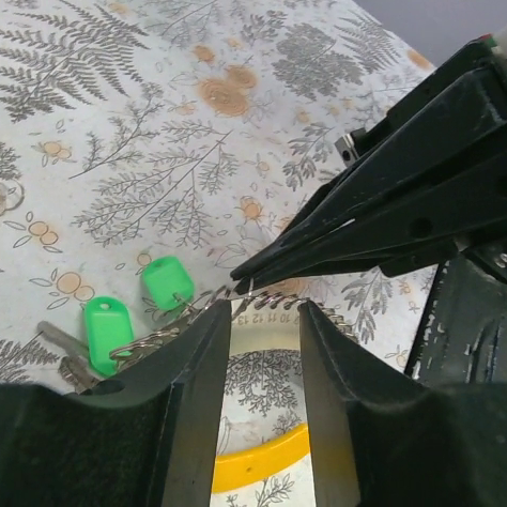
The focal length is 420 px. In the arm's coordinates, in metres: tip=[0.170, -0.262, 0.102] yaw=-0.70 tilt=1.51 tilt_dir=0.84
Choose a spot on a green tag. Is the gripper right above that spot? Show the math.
Green tag: at (167, 279)
Spot straight below the gripper: (191, 385)
Error right in the image ≈ -0.022 m
Error up in the image ≈ 0.053 m
Image right, in the arm's axes = (cos(yaw), sin(yaw)) = (cos(-0.70), sin(-0.70)) = (0.765, -0.644)
Image up, in the arm's axes = (-sin(yaw), cos(yaw)) = (0.644, 0.765)
Move = error right × image right + error up × image up = -0.022 × (0.765, -0.644) + 0.053 × (0.644, 0.765) = (0.017, 0.055) m
Goal = tip + move = (0.170, -0.262) + (0.017, 0.055) = (0.187, -0.207) m
Length of the move = √(0.017² + 0.055²) = 0.058 m
Lined up (within 0.02 m)? 0.058 ≥ 0.02, so no
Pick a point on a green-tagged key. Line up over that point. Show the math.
Green-tagged key: at (107, 319)
Spot straight below the gripper: (191, 385)
Error right in the image ≈ -0.049 m
Error up in the image ≈ 0.025 m
Image right, in the arm's axes = (cos(yaw), sin(yaw)) = (cos(-0.70), sin(-0.70)) = (0.765, -0.644)
Image up, in the arm's axes = (-sin(yaw), cos(yaw)) = (0.644, 0.765)
Move = error right × image right + error up × image up = -0.049 × (0.765, -0.644) + 0.025 × (0.644, 0.765) = (-0.021, 0.051) m
Goal = tip + move = (0.170, -0.262) + (-0.021, 0.051) = (0.149, -0.211) m
Length of the move = √((-0.021)² + 0.051²) = 0.055 m
Lined up to begin with (within 0.02 m)? 0.055 ≥ 0.02, so no
